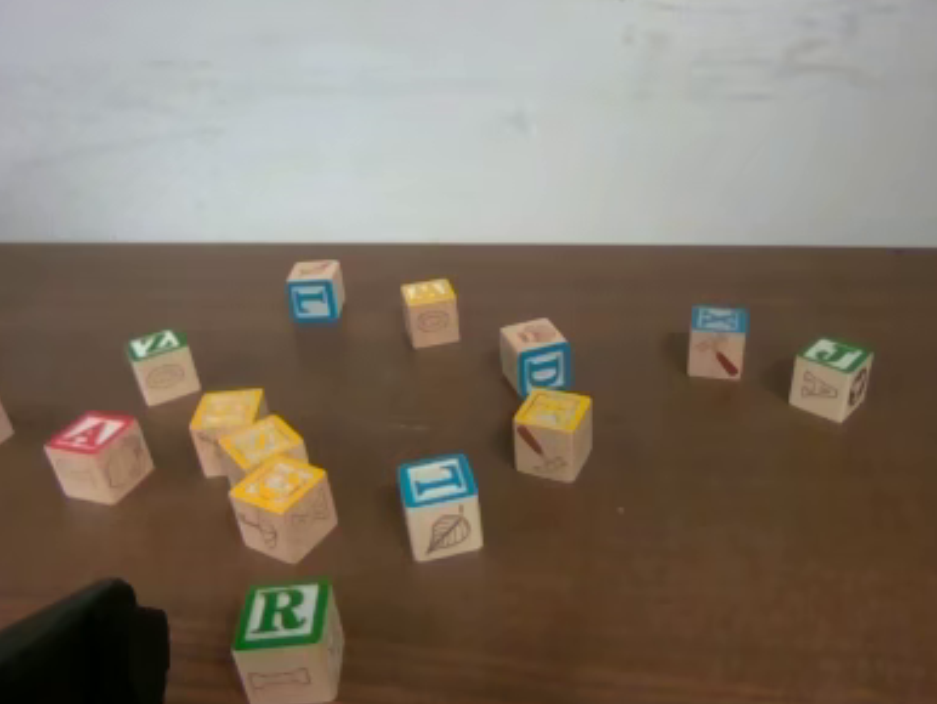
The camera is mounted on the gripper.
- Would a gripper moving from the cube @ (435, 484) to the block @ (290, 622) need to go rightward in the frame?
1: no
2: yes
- 1
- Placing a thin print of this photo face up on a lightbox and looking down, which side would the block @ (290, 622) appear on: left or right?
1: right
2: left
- 2
